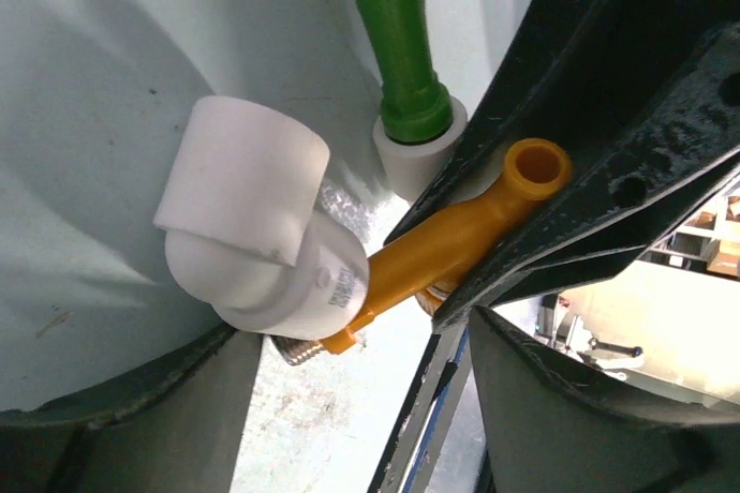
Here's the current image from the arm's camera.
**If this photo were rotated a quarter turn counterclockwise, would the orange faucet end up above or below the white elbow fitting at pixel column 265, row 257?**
above

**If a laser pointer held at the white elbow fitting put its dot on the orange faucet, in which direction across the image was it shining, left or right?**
right

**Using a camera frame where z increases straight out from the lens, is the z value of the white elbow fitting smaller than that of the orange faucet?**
yes

